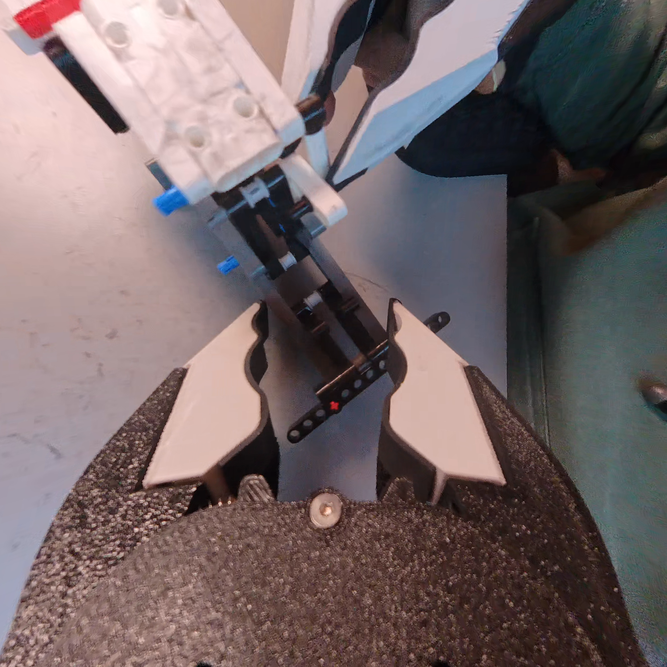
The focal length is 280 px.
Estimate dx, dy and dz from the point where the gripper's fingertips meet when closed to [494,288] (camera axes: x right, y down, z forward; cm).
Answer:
(13.0, -2.2, 7.5)

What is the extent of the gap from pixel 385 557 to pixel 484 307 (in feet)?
0.706

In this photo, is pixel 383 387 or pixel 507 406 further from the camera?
pixel 383 387

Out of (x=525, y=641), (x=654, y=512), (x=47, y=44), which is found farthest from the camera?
(x=654, y=512)

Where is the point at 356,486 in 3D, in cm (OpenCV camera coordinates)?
(1.3, 9.1, 16.6)

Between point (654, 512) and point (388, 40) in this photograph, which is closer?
point (388, 40)

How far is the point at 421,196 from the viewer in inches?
8.64

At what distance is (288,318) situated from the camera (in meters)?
0.136

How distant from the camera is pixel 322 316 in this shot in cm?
14.3

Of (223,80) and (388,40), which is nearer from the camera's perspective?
(223,80)

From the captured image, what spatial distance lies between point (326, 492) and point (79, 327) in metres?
0.150

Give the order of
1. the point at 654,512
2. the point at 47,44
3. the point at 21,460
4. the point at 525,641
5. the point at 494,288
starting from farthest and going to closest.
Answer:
the point at 494,288, the point at 654,512, the point at 21,460, the point at 47,44, the point at 525,641

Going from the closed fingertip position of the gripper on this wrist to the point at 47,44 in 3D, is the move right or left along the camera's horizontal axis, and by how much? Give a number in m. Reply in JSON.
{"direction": "left", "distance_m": 0.070}

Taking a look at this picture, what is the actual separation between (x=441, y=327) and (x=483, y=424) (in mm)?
83

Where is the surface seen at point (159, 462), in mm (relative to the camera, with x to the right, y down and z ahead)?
(-40, 29, 64)

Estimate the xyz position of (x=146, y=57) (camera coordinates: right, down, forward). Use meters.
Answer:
(-0.046, -0.068, 0.069)

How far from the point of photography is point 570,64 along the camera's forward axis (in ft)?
0.657

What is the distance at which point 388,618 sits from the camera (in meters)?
0.040

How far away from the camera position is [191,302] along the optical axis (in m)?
0.154

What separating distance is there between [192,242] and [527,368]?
24.0 centimetres

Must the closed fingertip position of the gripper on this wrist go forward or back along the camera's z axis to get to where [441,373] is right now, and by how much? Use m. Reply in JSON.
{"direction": "back", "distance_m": 0.063}

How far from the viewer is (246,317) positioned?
0.118m

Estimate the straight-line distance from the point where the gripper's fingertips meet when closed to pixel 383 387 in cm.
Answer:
6.6

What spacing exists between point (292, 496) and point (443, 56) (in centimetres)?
19.4

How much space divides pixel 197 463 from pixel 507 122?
32.3cm

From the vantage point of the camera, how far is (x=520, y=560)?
0.046 meters

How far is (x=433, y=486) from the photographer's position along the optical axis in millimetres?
65
